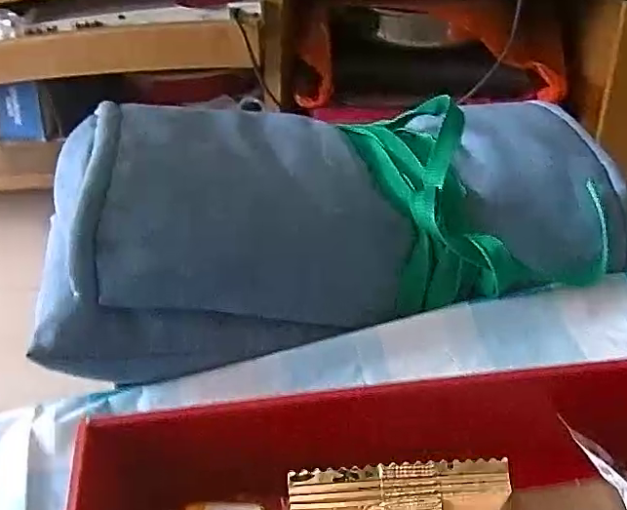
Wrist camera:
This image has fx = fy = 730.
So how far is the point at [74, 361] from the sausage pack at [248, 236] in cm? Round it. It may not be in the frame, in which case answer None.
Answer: None
Locate an open red box with one point. It may not be in the frame, in which case answer None.
Answer: [372, 425]
Which of the two, the point at [417, 167] or the point at [278, 459], is further from the camera?
Answer: point at [417, 167]
